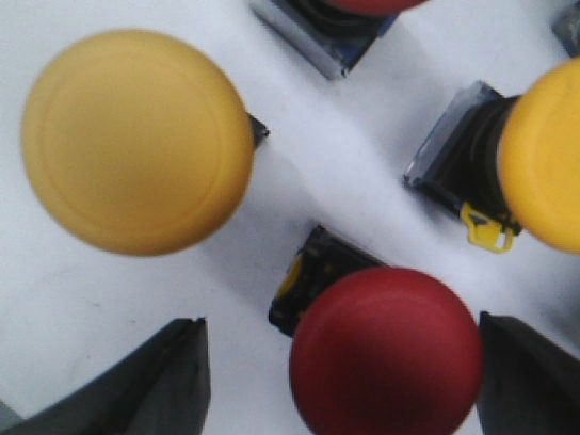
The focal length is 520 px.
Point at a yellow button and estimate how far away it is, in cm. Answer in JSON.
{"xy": [139, 139], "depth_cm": 8.9}
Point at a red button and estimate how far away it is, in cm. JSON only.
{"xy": [387, 361], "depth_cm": 9.9}
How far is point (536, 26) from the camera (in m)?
0.173
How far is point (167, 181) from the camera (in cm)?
9.0
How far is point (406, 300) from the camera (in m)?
0.099
